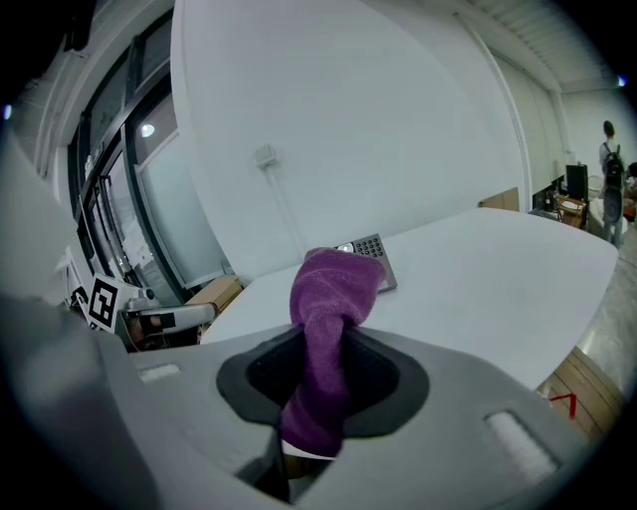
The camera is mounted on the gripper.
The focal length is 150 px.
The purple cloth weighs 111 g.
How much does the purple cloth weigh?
It weighs 111 g.
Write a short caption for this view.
A robot gripper holds a purple cloth above a white table in an indoor room.
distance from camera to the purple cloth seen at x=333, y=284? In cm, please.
10.7
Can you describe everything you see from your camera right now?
My gripper is holding a bunched-up purple cloth over a white table, with a grey object with rows of dark round spots lying behind it. A white wall rises beyond the table, with dark-framed glass doors to the left. On the right, a person wearing a backpack stands in the background.
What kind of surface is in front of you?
It is a smooth white tabletop with a rounded edge, set next to a white wall.
